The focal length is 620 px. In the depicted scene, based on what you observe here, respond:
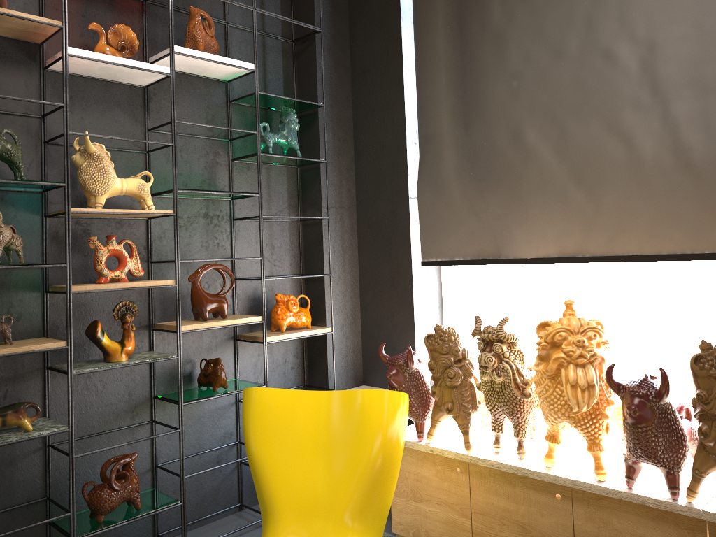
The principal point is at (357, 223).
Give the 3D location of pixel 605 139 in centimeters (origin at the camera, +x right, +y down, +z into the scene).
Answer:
(113, -39, 284)

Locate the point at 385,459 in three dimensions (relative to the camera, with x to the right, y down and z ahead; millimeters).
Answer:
(98, 834, 2191)

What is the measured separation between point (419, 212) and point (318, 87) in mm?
998

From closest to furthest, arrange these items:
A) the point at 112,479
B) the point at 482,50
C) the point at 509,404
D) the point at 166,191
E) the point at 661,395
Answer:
the point at 661,395, the point at 509,404, the point at 112,479, the point at 166,191, the point at 482,50

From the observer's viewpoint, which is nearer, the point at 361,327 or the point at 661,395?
the point at 661,395

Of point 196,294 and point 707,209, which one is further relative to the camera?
point 196,294

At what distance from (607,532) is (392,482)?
2.56 ft

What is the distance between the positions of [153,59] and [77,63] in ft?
1.49

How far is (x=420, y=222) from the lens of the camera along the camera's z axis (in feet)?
11.8

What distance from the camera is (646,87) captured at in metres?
2.72

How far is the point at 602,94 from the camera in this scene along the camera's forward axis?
2853 millimetres

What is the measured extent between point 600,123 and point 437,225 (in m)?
1.04

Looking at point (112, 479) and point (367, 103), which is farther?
point (367, 103)

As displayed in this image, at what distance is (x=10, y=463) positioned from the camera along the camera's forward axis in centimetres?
261

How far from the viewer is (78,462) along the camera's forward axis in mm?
2809

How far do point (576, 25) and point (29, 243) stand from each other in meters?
2.70

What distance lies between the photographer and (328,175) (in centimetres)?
380

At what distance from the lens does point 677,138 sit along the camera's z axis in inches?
103

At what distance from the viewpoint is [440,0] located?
3.50m

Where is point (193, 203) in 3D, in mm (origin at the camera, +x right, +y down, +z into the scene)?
(-883, -107, 3317)

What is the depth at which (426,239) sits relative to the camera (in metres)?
3.55

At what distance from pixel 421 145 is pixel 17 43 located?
2.09 meters

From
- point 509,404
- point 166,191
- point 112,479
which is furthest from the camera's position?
point 166,191
